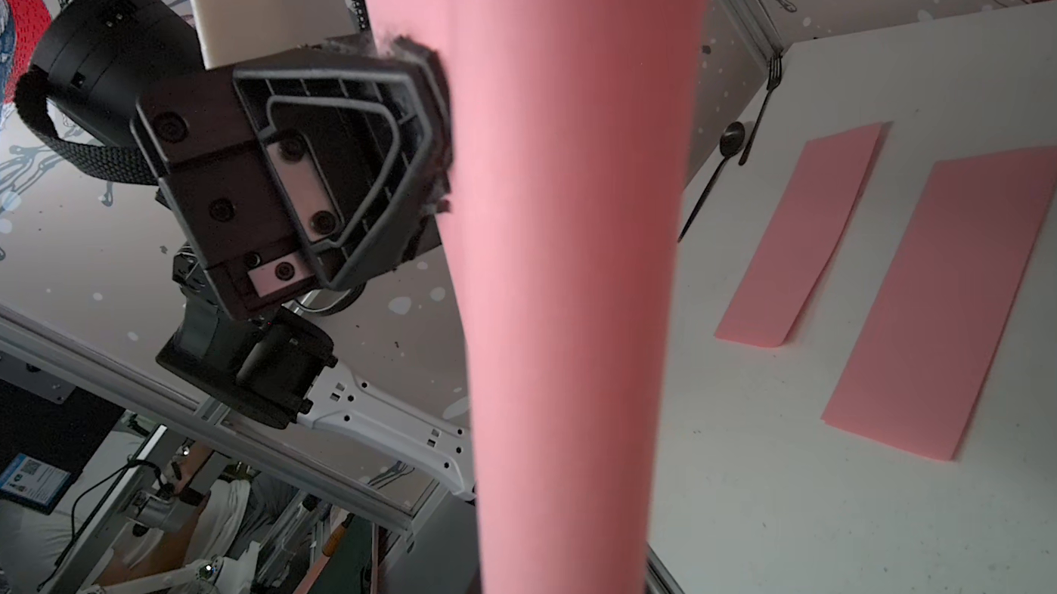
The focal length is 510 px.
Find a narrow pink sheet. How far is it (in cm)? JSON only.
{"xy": [912, 378], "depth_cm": 44.3}
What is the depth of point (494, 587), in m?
0.07
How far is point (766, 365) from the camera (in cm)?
55.7
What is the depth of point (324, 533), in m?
1.12
